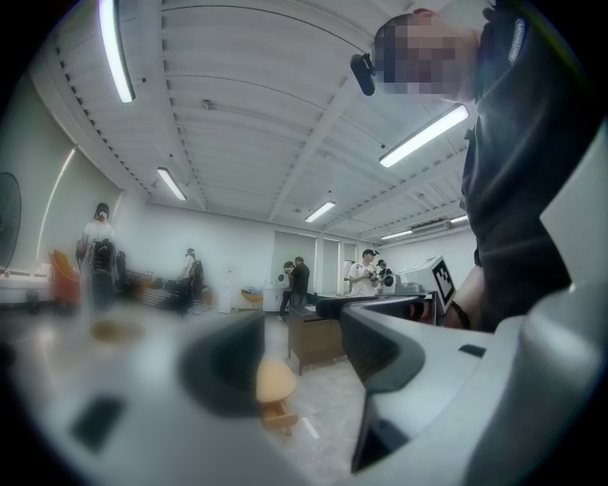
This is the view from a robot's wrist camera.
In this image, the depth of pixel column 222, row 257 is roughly 3.59 m.
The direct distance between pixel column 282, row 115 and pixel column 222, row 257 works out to 3.55 m.
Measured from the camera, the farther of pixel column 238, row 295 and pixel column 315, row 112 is pixel column 238, row 295.
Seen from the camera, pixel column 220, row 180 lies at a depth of 2.52 m.
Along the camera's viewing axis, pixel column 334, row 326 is 1.55 m out.
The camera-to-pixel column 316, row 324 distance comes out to 1.46 m.
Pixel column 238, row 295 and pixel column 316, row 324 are 2.90 m apart.
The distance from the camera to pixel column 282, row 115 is 1.31 m.
